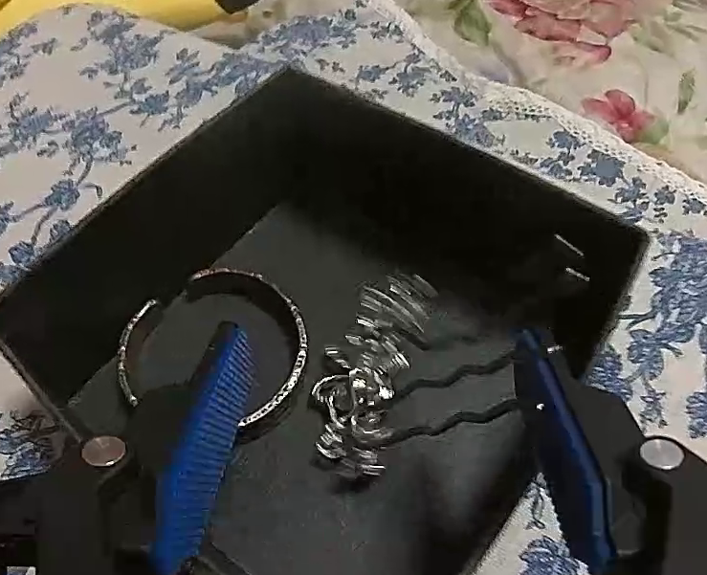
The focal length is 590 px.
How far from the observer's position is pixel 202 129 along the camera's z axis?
16.7cm

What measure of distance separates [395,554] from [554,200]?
106mm

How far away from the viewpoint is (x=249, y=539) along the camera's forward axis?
15.4 centimetres

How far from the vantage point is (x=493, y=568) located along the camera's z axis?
0.15 meters

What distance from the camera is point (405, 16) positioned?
71.8 centimetres

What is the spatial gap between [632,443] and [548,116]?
624 mm

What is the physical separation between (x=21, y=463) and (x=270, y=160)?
5.35 inches

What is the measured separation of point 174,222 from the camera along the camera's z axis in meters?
0.18

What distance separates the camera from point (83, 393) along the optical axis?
17.7 cm

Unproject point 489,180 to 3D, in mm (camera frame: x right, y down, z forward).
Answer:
(38, -30, 161)

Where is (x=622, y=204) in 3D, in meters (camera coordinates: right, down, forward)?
(0.277, -0.079, 0.559)

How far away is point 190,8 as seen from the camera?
54.8 cm

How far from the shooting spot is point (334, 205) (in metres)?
0.21

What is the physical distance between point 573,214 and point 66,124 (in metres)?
0.24

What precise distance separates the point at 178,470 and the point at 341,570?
0.09 meters

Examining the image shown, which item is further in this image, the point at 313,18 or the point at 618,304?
the point at 313,18

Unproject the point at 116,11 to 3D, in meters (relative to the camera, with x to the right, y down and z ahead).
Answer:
(-0.152, -0.167, 0.318)

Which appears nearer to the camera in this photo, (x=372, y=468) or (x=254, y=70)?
(x=372, y=468)

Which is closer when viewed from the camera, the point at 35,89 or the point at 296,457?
the point at 296,457

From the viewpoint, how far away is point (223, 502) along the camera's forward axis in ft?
0.53

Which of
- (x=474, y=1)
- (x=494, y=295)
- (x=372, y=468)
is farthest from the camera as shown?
(x=474, y=1)

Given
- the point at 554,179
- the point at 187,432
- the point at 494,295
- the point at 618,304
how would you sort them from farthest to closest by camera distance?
the point at 554,179, the point at 494,295, the point at 618,304, the point at 187,432
